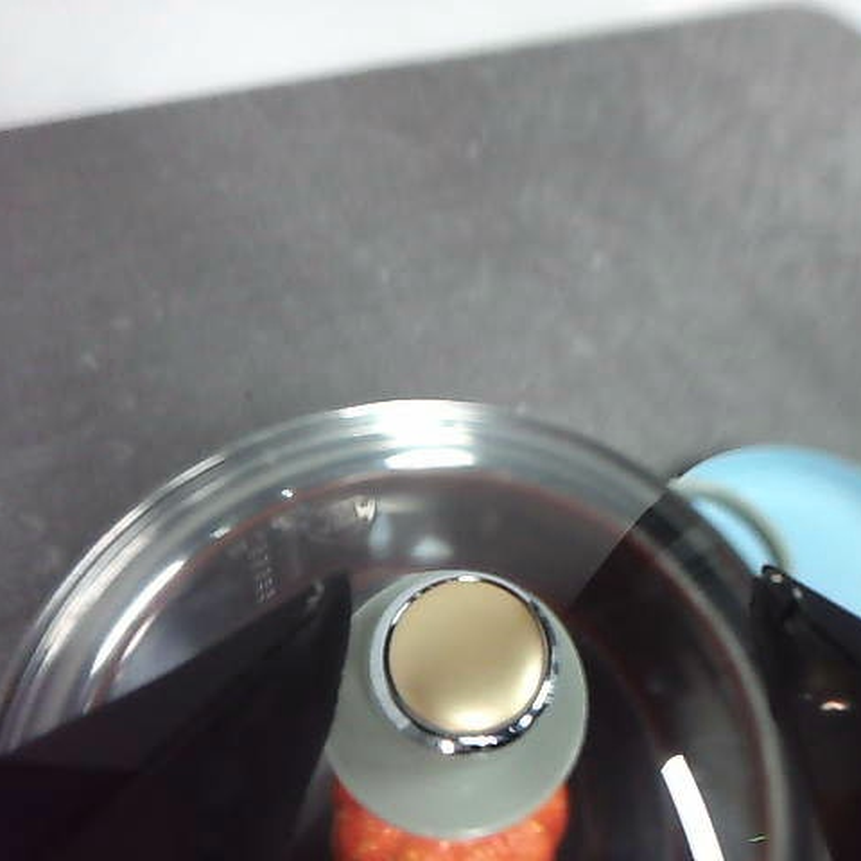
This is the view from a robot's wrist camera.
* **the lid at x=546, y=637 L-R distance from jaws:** Left: 0.2 cm
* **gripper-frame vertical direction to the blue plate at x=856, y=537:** Down
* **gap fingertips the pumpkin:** 10.9 cm
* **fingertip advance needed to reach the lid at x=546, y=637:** 5.7 cm
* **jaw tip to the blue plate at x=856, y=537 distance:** 38.8 cm
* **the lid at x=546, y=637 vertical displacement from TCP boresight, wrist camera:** Down: 4.8 cm
